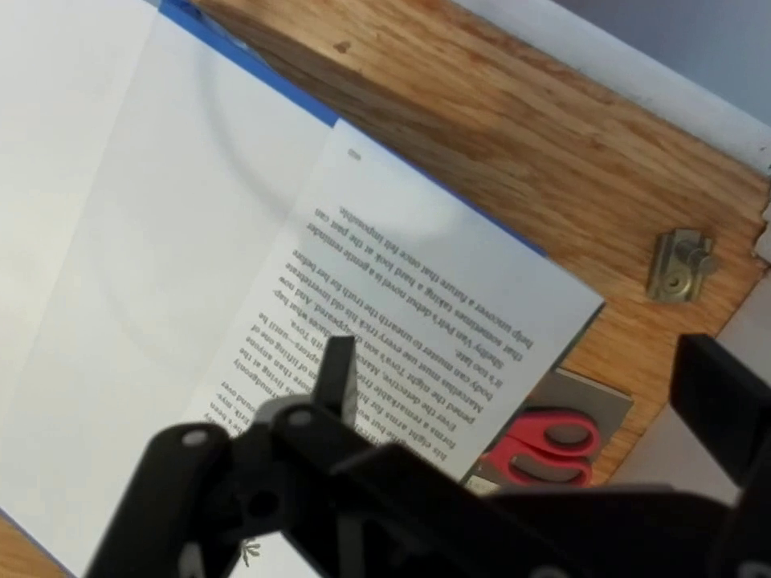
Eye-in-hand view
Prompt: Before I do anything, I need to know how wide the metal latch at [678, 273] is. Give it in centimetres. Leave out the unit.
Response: 3

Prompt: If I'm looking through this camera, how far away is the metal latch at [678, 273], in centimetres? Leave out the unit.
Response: 27

